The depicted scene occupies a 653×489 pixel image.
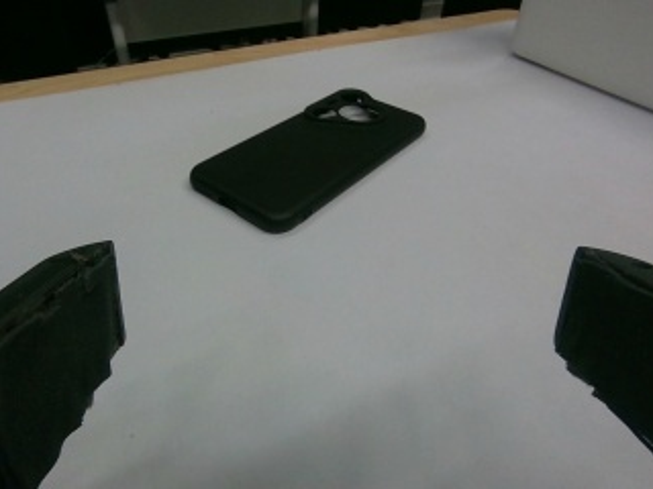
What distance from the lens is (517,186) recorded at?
0.284 m

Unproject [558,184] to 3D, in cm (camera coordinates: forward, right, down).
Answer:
(28.8, 14.5, -3.8)

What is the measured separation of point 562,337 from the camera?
0.093m

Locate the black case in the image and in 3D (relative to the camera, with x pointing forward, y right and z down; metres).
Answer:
(309, 157), at (0.275, -0.011, -0.054)

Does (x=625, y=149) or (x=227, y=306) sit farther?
(x=625, y=149)

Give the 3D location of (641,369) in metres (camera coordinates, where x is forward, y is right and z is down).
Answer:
(0.076, 0.052, 0.021)

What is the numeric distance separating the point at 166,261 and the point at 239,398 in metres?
0.084

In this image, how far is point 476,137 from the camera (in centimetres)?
32.8

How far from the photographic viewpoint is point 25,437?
0.193 feet

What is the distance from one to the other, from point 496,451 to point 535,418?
0.022m

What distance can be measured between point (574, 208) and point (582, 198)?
0.015 m

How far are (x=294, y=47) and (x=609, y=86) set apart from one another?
0.315m

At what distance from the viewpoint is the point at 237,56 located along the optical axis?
1.579ft

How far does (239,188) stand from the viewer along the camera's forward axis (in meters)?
0.246

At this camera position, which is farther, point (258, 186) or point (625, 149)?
point (625, 149)

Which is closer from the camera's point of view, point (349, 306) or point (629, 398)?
point (629, 398)

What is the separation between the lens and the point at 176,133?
30.8 cm

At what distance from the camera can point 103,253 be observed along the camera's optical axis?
0.257 ft
